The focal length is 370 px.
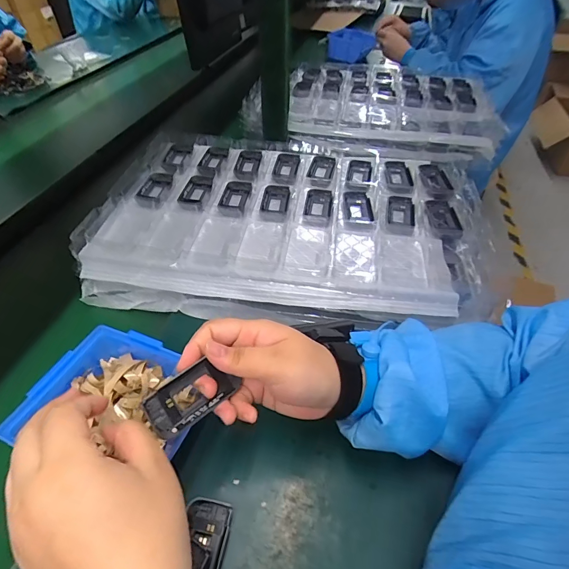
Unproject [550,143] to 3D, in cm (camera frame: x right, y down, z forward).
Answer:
(131.1, -69.5, 178.1)

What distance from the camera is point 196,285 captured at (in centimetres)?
43.2

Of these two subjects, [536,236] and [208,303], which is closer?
[208,303]

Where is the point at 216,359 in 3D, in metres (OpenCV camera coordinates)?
(-0.051, 0.056, 0.277)

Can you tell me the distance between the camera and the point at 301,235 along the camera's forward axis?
483 millimetres

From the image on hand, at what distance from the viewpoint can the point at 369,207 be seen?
52.0 cm

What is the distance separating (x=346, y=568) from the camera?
300mm

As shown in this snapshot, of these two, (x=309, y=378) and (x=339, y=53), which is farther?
(x=339, y=53)

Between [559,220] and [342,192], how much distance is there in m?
1.679

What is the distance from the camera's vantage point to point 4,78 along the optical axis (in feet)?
3.361

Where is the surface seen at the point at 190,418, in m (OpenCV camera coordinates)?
(-0.072, 0.102, 0.285)

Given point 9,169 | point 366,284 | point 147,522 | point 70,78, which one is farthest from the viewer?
point 70,78

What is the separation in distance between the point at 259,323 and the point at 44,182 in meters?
0.943

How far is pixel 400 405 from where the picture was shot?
29.5 centimetres

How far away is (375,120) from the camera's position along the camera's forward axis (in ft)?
2.306

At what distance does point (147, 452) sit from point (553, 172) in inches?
88.31

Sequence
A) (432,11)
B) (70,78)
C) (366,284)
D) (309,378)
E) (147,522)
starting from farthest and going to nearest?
(432,11)
(70,78)
(366,284)
(309,378)
(147,522)

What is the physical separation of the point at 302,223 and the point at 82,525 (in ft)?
1.266

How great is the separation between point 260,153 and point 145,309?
1.036ft

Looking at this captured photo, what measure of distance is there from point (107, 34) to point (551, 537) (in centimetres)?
195.6

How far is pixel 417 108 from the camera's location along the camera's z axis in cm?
75.5

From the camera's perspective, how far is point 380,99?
2.433 feet
